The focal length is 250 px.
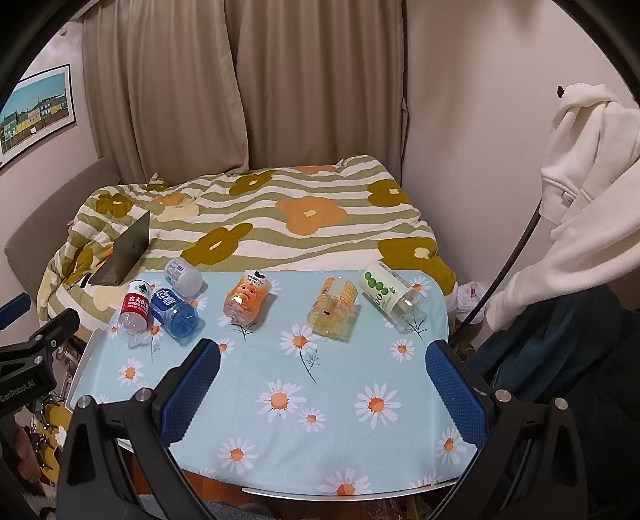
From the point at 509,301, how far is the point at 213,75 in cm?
162.4

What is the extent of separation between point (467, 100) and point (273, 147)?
1170 mm

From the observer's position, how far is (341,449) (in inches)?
9.96

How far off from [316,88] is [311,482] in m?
1.64

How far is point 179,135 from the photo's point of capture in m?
1.23

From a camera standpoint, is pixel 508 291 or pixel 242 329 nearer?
pixel 508 291

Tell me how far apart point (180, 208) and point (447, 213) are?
1275mm

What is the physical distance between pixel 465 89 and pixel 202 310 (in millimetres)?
1108

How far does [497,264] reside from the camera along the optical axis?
656mm

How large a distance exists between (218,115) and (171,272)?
1.25m

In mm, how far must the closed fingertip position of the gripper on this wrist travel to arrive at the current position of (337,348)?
253

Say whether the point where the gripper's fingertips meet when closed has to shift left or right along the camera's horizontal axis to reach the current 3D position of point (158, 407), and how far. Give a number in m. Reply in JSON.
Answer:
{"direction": "left", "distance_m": 0.055}

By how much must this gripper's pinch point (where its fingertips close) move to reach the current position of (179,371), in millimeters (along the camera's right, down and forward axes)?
(-57, 3, -49)

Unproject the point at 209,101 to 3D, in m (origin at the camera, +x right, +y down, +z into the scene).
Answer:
(-0.666, -1.014, 1.089)

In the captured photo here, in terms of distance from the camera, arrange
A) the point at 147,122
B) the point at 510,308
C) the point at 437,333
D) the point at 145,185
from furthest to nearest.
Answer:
the point at 145,185, the point at 147,122, the point at 437,333, the point at 510,308

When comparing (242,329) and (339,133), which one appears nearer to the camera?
(242,329)

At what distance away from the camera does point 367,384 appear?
32.1 centimetres

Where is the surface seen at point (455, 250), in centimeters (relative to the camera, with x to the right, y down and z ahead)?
(56.2, -9.0, 91.5)

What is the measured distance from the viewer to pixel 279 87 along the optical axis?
3.708ft

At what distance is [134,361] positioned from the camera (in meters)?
0.34

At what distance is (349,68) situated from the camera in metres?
1.08

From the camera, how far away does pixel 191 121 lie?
117.5 centimetres

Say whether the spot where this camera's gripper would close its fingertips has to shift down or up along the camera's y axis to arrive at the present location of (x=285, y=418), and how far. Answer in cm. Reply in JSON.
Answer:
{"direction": "down", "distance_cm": 16.0}

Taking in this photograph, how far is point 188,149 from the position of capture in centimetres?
129.9

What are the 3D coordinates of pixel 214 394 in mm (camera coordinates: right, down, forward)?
(-158, 181, 308)

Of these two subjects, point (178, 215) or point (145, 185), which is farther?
point (145, 185)

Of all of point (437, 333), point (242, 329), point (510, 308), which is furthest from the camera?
point (242, 329)
